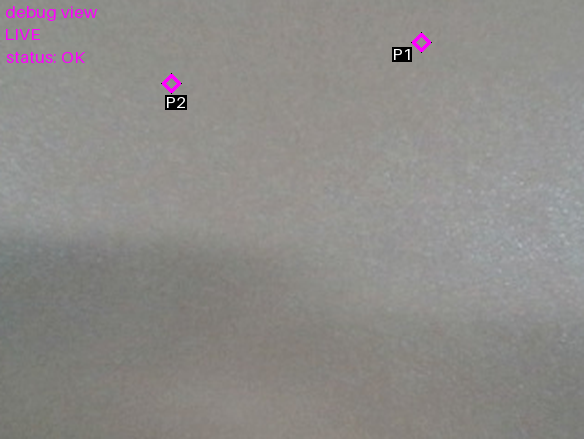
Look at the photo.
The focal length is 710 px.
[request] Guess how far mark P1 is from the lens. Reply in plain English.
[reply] Around 157 mm.
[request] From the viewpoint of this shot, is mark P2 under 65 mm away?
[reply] No
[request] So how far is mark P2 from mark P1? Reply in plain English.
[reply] Roughly 55 mm.
